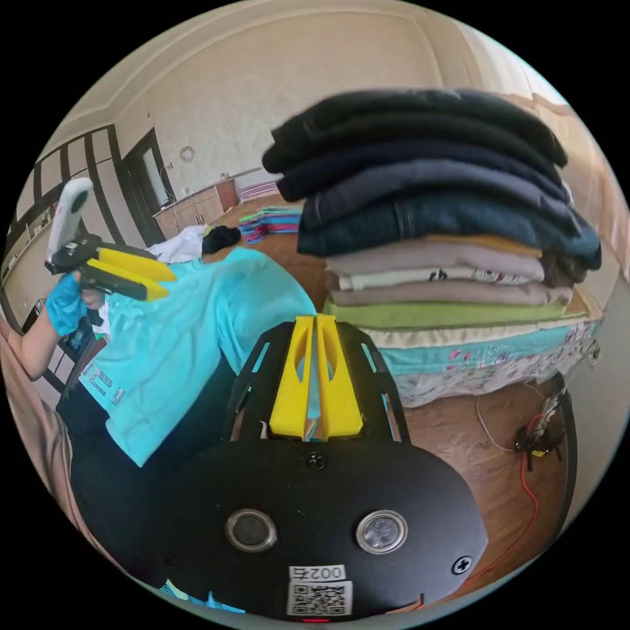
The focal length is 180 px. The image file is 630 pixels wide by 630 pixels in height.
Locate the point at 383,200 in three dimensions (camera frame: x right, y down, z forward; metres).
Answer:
(0.070, -0.124, 0.162)

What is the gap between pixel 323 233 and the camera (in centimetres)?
19.8

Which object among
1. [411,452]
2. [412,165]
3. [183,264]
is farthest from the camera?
[183,264]

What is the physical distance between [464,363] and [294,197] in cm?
44.7

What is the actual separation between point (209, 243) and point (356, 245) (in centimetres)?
82.2

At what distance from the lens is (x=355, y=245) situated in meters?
0.199

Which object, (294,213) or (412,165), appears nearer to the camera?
(412,165)

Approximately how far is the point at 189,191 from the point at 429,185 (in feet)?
11.092

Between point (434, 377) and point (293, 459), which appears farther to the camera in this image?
point (434, 377)

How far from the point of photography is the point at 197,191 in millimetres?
1673

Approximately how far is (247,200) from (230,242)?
6.347 feet

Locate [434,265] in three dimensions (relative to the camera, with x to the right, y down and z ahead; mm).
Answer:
(178, -80, 238)

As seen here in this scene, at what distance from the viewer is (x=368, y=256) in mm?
248

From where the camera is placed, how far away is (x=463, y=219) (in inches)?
5.62

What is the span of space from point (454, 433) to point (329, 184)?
1.023 meters

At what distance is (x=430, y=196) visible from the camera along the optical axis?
14.3 centimetres

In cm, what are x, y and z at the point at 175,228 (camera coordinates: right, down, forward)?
(-208.5, -132.0, 203.1)

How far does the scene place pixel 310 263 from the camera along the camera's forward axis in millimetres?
527

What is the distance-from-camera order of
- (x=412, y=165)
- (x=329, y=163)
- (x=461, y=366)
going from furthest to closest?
(x=461, y=366)
(x=329, y=163)
(x=412, y=165)

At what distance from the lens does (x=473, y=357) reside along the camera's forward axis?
1.011 ft

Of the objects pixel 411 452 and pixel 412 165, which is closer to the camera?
pixel 411 452

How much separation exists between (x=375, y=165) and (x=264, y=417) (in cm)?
22.9

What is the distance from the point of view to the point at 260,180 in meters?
1.973
